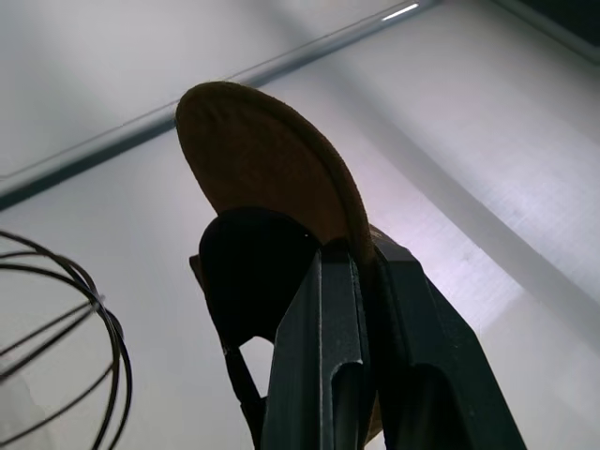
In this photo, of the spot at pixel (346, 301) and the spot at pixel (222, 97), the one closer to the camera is the spot at pixel (346, 301).
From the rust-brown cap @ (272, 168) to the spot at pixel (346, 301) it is 5.4 centimetres.
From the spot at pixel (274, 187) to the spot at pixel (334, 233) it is 2.8 centimetres.
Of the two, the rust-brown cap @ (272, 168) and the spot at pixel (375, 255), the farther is the rust-brown cap @ (272, 168).
